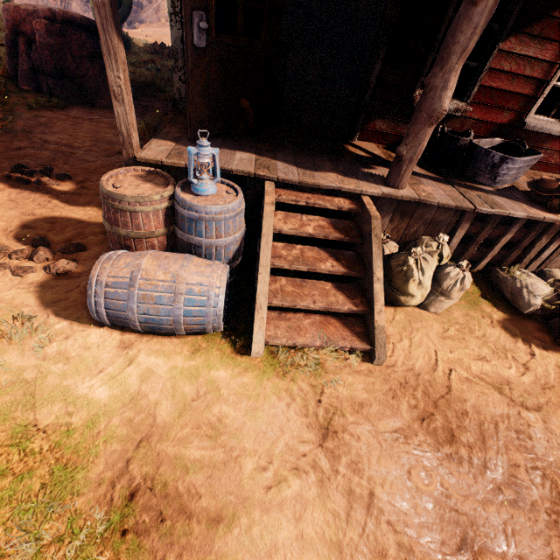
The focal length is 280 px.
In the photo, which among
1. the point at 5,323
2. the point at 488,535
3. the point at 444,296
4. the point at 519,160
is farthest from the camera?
the point at 519,160

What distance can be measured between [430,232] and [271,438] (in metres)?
3.29

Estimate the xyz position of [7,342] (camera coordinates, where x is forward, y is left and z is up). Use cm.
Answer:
(212, 206, -47)

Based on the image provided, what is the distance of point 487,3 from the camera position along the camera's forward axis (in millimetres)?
2324

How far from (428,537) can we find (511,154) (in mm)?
5429

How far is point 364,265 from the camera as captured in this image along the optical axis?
304 centimetres

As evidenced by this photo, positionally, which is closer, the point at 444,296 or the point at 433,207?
the point at 444,296

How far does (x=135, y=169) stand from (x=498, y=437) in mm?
4053

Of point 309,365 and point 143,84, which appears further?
point 143,84

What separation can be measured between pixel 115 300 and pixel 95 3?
2.39 m

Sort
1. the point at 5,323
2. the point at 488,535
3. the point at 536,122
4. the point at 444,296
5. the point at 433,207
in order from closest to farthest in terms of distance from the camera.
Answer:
the point at 488,535 < the point at 5,323 < the point at 444,296 < the point at 433,207 < the point at 536,122

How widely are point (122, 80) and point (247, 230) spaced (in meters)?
1.92

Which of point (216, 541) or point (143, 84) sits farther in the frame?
point (143, 84)

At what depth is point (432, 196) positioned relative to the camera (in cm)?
348

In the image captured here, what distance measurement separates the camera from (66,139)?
16.3ft

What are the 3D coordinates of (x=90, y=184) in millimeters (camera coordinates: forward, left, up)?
(4000, 2706, 1369)

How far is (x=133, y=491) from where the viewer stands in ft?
5.42

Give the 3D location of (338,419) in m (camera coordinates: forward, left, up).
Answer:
(2.23, -0.46, -1.11)

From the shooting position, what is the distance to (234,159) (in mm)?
3260

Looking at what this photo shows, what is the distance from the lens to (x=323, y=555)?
1.64 metres

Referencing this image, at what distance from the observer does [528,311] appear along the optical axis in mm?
3586

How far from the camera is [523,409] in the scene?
2.65 metres

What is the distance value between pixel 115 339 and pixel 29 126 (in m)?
5.31
